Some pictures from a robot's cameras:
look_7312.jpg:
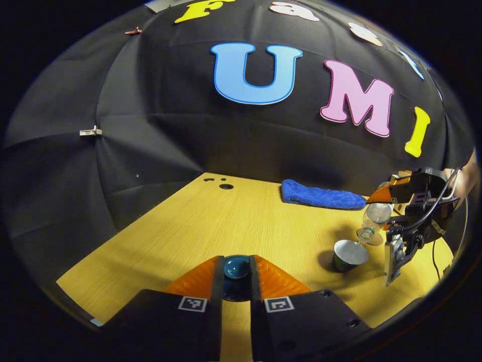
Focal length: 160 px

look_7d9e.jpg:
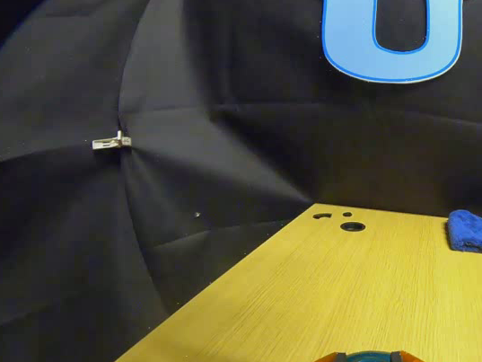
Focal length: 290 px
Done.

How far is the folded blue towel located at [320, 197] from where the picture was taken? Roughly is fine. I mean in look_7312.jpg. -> Roughly 557 mm.
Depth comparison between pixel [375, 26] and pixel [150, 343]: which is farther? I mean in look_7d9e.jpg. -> Pixel [375, 26] is further.
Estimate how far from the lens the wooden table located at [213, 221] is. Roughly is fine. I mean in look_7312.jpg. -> 372 mm from the camera.
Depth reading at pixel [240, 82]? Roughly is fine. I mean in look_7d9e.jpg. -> 681 mm from the camera.
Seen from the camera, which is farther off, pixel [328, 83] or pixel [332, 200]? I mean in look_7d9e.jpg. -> Probably pixel [332, 200].
